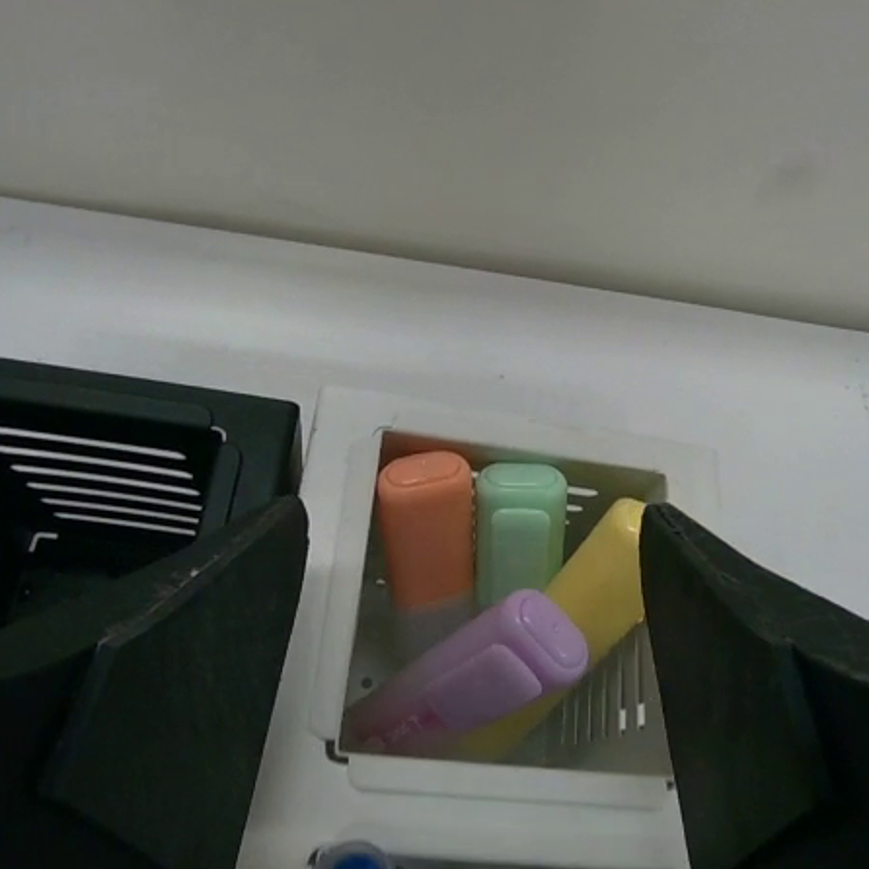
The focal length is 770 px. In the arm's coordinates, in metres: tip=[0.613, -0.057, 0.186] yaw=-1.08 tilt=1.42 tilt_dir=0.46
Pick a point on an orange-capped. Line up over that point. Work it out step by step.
Orange-capped: at (425, 527)
Going straight down, the gripper lands at: (423, 602)
Error right in the picture ≈ -0.004 m
Error up in the picture ≈ 0.012 m
Picture right, in the arm's axes = (cos(yaw), sin(yaw)) = (cos(-1.08), sin(-1.08)) = (0.471, -0.882)
Picture up, in the arm's axes = (-sin(yaw), cos(yaw)) = (0.882, 0.471)
Move = error right × picture right + error up × picture up = -0.004 × (0.471, -0.882) + 0.012 × (0.882, 0.471) = (0.009, 0.009) m
Goal = tip + move = (0.613, -0.057) + (0.009, 0.009) = (0.622, -0.048) m
Length of the move = √(0.009² + 0.009²) = 0.013 m
Lined up already (within 0.02 m)? 0.013 < 0.02, so yes
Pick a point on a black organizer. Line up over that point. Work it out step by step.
Black organizer: at (57, 486)
Going straight down, the gripper lands at: (423, 602)
Error right in the picture ≈ -0.103 m
Error up in the picture ≈ 0.032 m
Picture right, in the arm's axes = (cos(yaw), sin(yaw)) = (cos(-1.08), sin(-1.08)) = (0.471, -0.882)
Picture up, in the arm's axes = (-sin(yaw), cos(yaw)) = (0.882, 0.471)
Move = error right × picture right + error up × picture up = -0.103 × (0.471, -0.882) + 0.032 × (0.882, 0.471) = (-0.020, 0.106) m
Goal = tip + move = (0.613, -0.057) + (-0.020, 0.106) = (0.593, 0.049) m
Length of the move = √((-0.020)² + 0.106²) = 0.108 m
Lined up already (within 0.02 m)? 0.108 ≥ 0.02, so no
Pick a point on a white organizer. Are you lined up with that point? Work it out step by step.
White organizer: at (515, 778)
Going straight down, the gripper lands at: (423, 602)
Error right in the picture ≈ 0.018 m
Error up in the picture ≈ -0.043 m
Picture right, in the arm's axes = (cos(yaw), sin(yaw)) = (cos(-1.08), sin(-1.08)) = (0.471, -0.882)
Picture up, in the arm's axes = (-sin(yaw), cos(yaw)) = (0.882, 0.471)
Move = error right × picture right + error up × picture up = 0.018 × (0.471, -0.882) + (-0.043) × (0.882, 0.471) = (-0.029, -0.036) m
Goal = tip + move = (0.613, -0.057) + (-0.029, -0.036) = (0.584, -0.093) m
Length of the move = √((-0.029)² + (-0.036)²) = 0.046 m
Lined up (within 0.02 m)? 0.046 ≥ 0.02, so no
